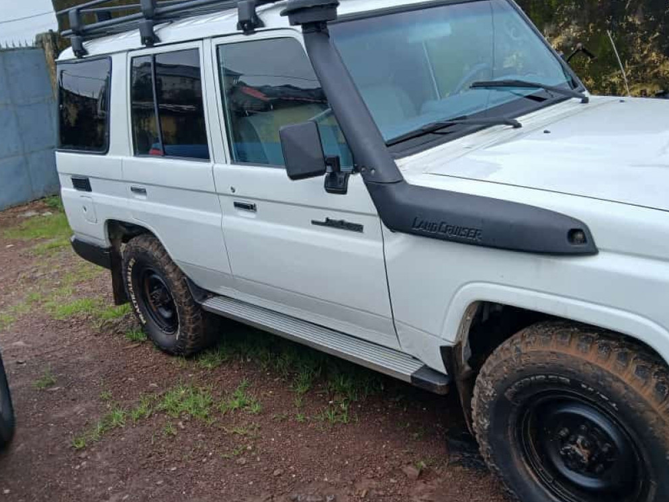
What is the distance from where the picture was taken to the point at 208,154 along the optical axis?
3.63 m

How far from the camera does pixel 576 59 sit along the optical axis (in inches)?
293

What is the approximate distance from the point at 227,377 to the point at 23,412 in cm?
125

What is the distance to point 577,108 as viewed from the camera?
10.7 feet

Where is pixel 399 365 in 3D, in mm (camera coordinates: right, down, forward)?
(281, 488, 2975)

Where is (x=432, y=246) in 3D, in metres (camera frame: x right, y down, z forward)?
(0.37, -0.02, 2.59)

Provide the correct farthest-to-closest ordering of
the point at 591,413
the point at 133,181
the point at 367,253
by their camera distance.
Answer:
the point at 133,181, the point at 367,253, the point at 591,413

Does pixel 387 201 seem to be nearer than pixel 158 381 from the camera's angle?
Yes

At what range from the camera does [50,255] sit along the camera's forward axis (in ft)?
27.4

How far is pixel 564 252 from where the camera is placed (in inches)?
86.1

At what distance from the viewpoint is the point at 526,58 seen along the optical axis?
3504mm

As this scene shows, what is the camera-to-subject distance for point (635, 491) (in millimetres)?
2391

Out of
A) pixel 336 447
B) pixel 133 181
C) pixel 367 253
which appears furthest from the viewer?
pixel 133 181

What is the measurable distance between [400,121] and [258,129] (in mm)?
778

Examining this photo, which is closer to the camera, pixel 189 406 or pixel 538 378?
pixel 538 378

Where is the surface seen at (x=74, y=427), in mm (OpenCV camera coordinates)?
(-1478, 1003, 4069)

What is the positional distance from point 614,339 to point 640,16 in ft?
19.2

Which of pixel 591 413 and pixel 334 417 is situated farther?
pixel 334 417

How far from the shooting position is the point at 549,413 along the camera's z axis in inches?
100.0

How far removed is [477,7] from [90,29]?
2.58 m

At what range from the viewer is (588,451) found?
7.98 ft

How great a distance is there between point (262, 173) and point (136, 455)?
64.4 inches

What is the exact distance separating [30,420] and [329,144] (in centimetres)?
261
